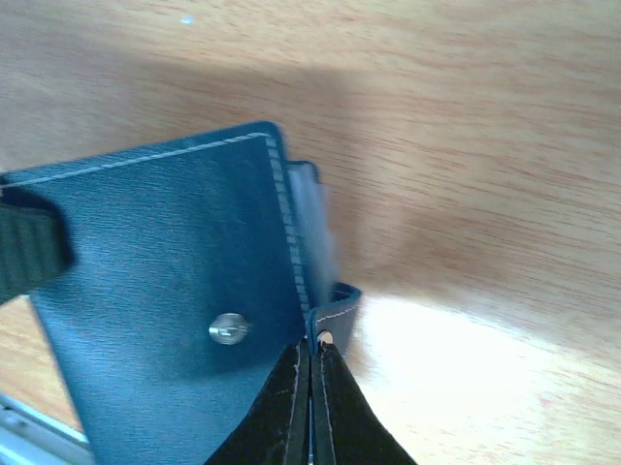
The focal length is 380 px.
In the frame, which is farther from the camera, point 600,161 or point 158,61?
point 158,61

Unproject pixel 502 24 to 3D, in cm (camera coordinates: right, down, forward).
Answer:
(5.4, -5.7, 10.4)

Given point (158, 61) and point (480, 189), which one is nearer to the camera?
point (480, 189)

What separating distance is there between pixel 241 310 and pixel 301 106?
0.224ft

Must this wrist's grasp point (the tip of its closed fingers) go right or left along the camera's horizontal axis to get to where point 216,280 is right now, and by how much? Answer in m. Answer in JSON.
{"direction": "left", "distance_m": 0.025}

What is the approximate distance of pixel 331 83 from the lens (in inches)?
4.78

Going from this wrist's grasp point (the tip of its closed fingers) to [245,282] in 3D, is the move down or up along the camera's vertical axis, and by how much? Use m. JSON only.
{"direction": "up", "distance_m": 0.020}

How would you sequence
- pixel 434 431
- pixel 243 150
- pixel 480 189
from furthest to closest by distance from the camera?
pixel 434 431
pixel 480 189
pixel 243 150

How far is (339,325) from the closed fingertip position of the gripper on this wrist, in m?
0.02

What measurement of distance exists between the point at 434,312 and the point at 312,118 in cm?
7.6

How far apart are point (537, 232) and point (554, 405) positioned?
0.190 feet

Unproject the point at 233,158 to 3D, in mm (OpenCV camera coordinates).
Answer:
(-18, -18, 94)

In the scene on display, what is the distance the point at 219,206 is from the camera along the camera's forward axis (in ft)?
0.32

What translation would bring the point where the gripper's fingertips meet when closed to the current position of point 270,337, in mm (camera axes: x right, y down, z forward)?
(-11, -4, 11)

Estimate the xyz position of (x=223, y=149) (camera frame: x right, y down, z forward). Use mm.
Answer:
(-21, -20, 93)

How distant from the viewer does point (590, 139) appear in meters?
0.10

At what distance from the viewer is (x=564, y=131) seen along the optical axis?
105 mm

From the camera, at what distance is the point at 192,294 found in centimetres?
10.1

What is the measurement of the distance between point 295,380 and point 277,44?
10.3 cm

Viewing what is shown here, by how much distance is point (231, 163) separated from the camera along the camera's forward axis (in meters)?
0.09

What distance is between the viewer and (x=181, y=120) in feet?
0.46

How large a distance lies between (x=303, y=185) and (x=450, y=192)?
0.05 m

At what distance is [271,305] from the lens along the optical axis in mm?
104

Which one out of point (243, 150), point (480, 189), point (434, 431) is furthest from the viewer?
point (434, 431)

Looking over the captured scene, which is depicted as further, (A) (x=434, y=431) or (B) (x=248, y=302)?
(A) (x=434, y=431)

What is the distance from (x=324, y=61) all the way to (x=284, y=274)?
0.07m

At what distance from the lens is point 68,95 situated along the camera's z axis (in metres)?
0.15
